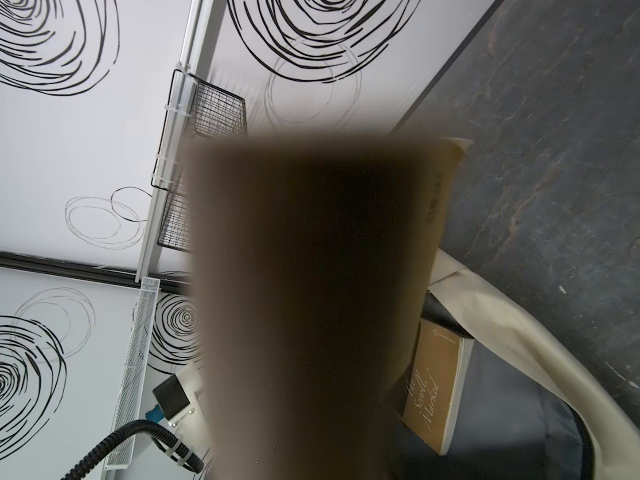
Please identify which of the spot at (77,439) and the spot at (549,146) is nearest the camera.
spot at (549,146)
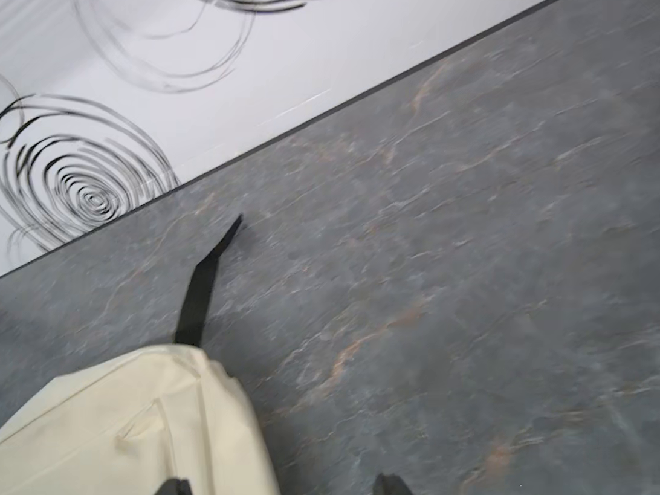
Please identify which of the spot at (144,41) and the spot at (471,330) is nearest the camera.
spot at (471,330)
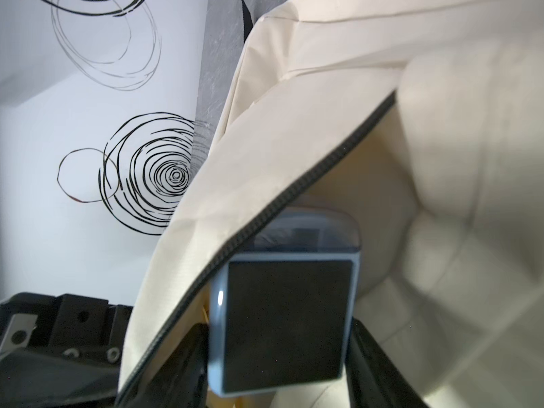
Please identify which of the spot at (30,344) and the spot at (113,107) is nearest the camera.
spot at (30,344)
